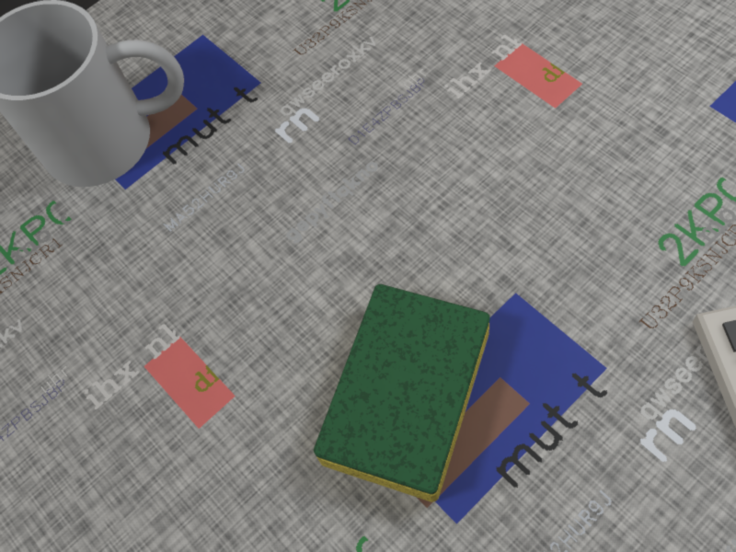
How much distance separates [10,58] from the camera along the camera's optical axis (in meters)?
0.511

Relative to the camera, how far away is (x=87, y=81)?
1.557 feet

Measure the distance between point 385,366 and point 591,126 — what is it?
0.211 meters

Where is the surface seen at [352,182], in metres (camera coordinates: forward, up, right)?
(0.521, 0.059, -0.010)

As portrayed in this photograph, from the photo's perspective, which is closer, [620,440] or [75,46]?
[620,440]

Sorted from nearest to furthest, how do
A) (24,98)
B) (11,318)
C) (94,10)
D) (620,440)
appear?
(620,440) → (24,98) → (11,318) → (94,10)

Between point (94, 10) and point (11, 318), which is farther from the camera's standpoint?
point (94, 10)

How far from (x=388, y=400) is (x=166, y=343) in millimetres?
142

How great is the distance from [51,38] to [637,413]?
0.413 meters

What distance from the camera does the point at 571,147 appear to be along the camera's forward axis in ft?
1.691

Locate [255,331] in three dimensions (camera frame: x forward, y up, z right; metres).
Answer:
(0.482, -0.032, -0.065)

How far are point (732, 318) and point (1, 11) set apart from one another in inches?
59.81

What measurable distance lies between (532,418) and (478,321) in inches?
2.31

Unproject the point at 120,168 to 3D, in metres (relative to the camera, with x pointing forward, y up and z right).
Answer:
(0.538, 0.069, -0.160)

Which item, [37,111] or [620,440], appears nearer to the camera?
[620,440]

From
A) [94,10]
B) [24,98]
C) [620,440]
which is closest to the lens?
[620,440]

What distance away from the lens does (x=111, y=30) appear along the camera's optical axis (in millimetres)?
602

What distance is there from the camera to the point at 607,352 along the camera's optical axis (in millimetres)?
453

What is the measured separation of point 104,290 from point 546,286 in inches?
10.41

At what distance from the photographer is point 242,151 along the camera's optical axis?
541 millimetres

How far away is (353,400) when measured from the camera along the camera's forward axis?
0.430 m

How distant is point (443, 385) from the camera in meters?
0.428

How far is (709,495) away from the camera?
1.360ft
